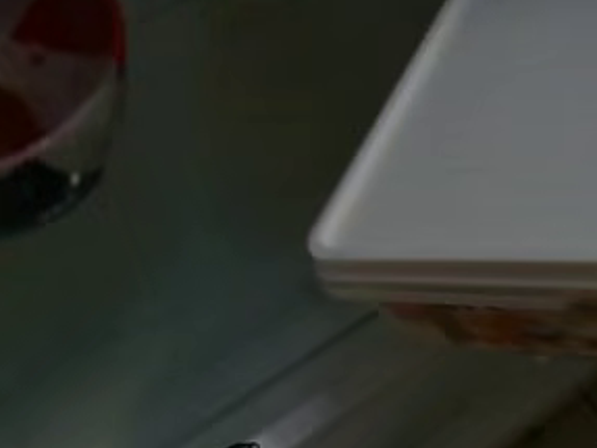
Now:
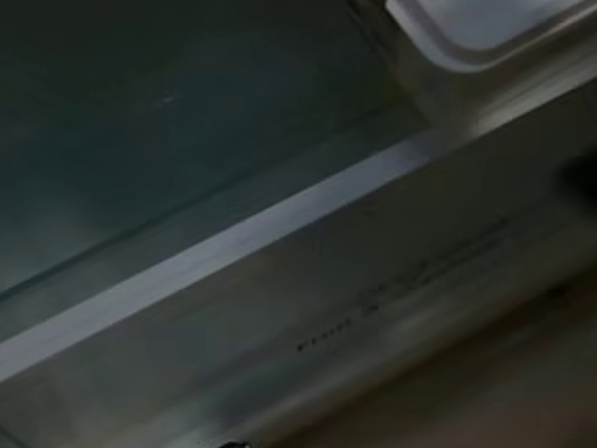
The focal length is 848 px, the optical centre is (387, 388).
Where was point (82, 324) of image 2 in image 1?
out of view
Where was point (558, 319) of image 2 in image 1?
out of view
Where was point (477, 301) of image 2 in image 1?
out of view
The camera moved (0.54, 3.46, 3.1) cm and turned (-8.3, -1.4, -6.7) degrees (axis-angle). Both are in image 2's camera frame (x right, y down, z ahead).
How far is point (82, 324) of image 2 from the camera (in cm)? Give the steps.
In image 1: out of view, so can't triangulate
Depth by eye: about 33.2 cm
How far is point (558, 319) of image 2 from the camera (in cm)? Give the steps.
In image 1: out of view, so can't triangulate
Depth by eye: about 77.2 cm
